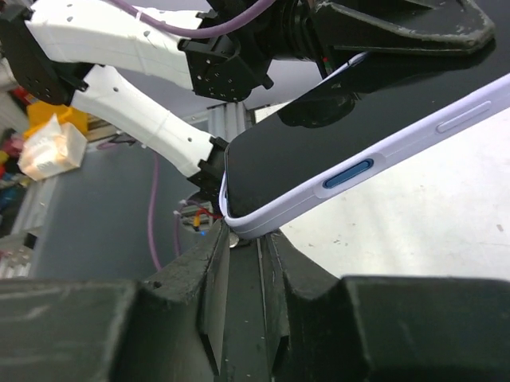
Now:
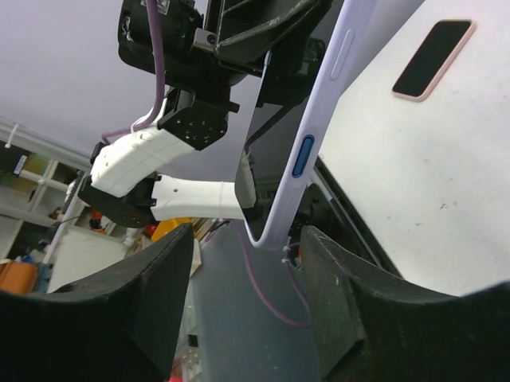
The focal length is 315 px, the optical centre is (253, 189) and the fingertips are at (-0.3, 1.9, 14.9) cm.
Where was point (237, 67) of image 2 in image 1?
[315, 42]
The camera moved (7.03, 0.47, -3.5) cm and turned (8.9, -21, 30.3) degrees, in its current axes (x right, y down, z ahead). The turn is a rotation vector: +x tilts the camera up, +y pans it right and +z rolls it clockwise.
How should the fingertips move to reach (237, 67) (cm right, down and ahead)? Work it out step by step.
Same point in image 1: (315, 42)
Lens distortion: small
Without the rotation = (315, 42) rotated by (-8.9, 21, -30.3) degrees = (357, 44)
Disparity in x = 357 - 237 = 120 px
Pixels from centre = 357 - 253 = 104 px
Depth = (focal length * move right - pixels from centre * move ahead) / disparity = (315 * 7.03 - 104 * (-3.5)) / 120 = (2214.45 - (-364)) / 120 = 2578.45 / 120 = 21.5 cm
Right of the camera = (x - centre x) * depth / focal length = (237 - 253) * 21.5 / 315 = -1.1 cm
Down from the camera = (y - centre y) * depth / focal length = (67 - 189) * 21.5 / 315 = -8.3 cm
Offset = (right, down, depth) - fingertips = (-1.1, -8.3, 21.5) - (-0.3, 1.9, 14.9) = (-0.8, -10.2, 6.6) cm
Is that point where the fingertips would close? no
